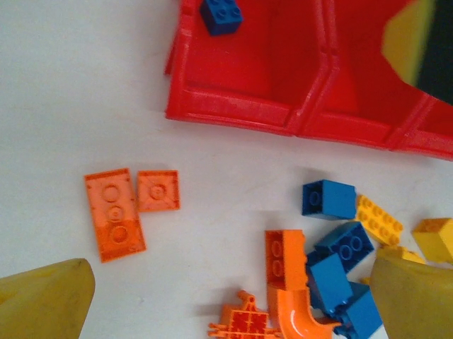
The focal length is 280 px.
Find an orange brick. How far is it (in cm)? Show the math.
Pixel: (120, 238)
Edge pixels: (106, 171), (124, 256)
Apparent size = √((124 - 106)² + (256 - 171)²) = 87 px
Real size ≈ 6.3 cm
Distance from the camera = focal length · real size / apparent size = 280 · 6.3 / 87 = 20.3 cm
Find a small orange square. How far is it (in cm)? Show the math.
Pixel: (158, 185)
Edge pixels: (138, 191), (179, 190)
Apparent size = √((179 - 138)² + (191 - 190)²) = 41 px
Real size ≈ 3.1 cm
Distance from the camera = focal length · real size / apparent size = 280 · 3.1 / 41 = 21.2 cm
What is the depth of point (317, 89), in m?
0.229
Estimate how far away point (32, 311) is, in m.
0.069
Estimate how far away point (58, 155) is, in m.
0.207
